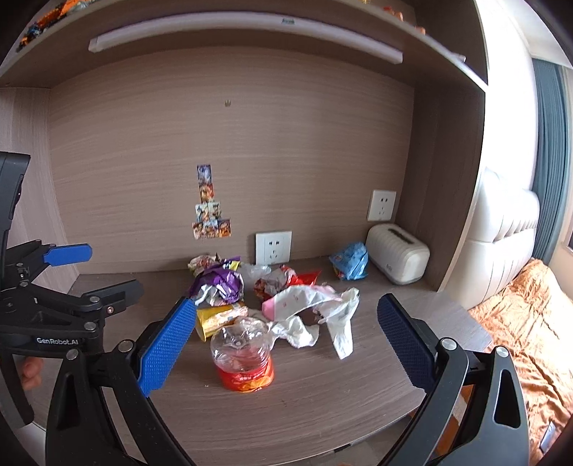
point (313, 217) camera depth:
53.7 cm
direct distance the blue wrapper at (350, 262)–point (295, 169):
23.7 cm
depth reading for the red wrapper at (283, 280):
39.2 cm
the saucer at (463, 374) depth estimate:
no saucer visible
